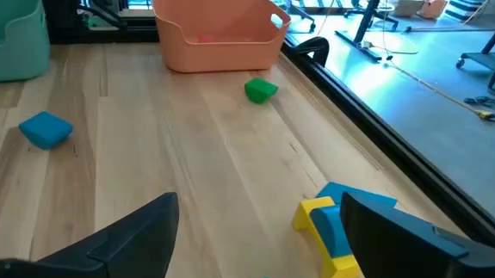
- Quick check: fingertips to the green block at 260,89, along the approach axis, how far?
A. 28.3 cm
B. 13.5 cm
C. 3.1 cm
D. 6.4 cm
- A.
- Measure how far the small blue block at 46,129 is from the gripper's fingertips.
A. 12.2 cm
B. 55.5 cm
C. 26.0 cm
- C.
